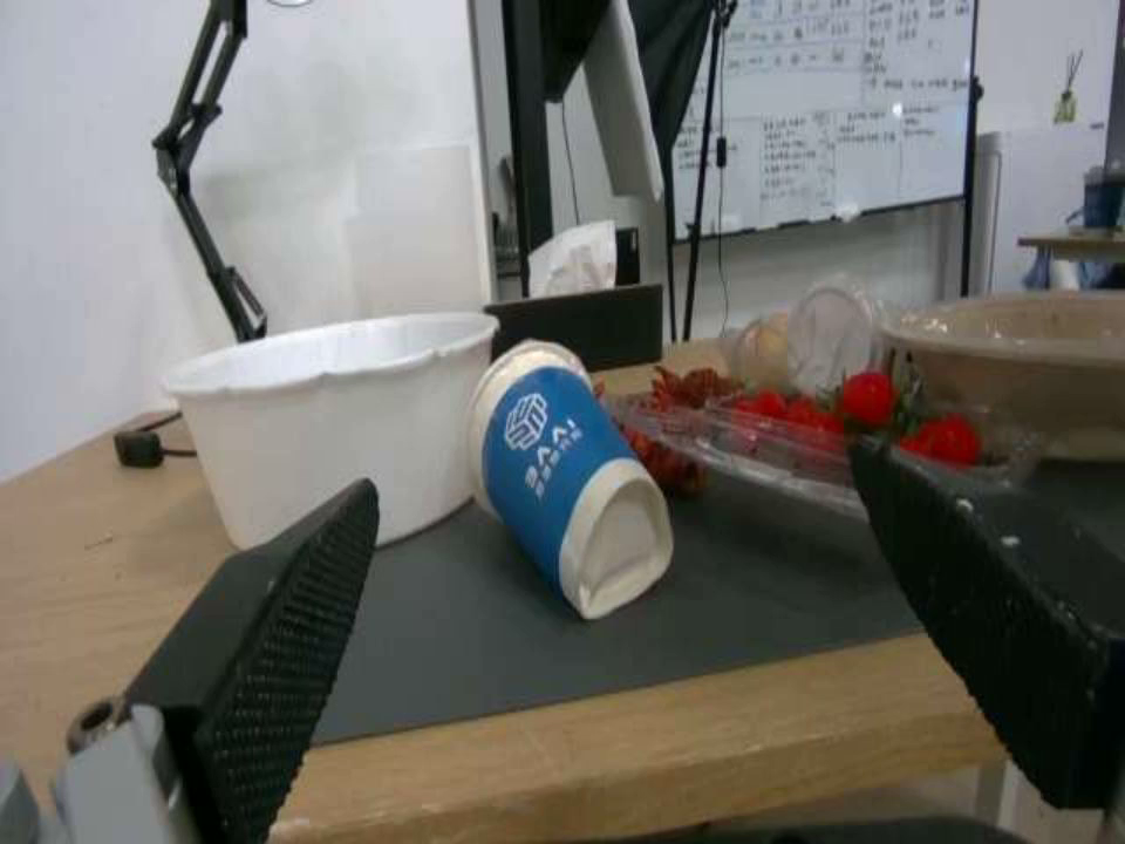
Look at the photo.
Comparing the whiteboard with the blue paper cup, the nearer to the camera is the blue paper cup.
